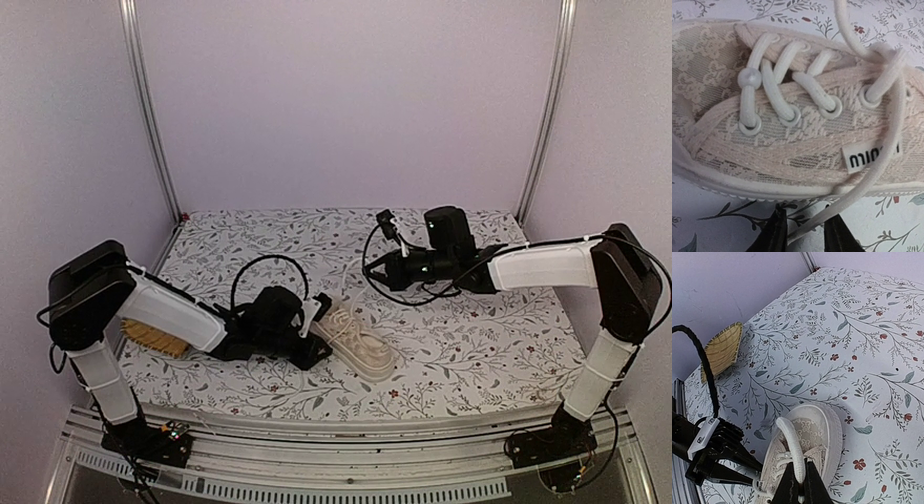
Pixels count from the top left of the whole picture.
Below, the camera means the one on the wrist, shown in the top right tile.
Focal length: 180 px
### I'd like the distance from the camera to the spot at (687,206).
~9.1 cm.

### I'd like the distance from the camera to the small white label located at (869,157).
~6.4 cm.

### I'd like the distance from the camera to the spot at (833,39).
~15.7 cm.

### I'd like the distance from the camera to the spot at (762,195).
~6.9 cm.

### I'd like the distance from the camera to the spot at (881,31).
~18.3 cm.

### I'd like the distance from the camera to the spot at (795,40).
~7.7 cm.

